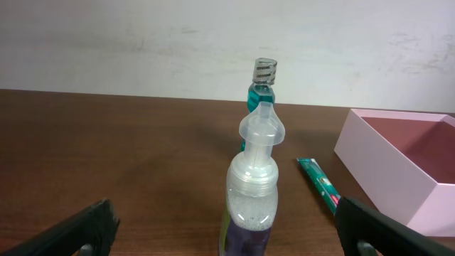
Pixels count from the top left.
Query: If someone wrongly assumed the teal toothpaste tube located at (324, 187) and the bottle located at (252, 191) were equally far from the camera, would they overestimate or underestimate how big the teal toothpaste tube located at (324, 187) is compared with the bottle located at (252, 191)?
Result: Underestimate.
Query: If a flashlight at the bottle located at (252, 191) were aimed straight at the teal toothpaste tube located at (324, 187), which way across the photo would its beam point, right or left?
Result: Right.
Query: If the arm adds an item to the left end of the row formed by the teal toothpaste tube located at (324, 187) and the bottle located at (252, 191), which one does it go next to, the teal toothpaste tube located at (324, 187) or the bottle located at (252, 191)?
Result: The bottle.
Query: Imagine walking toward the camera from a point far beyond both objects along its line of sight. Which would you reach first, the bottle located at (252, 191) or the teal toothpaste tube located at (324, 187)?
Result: The teal toothpaste tube.
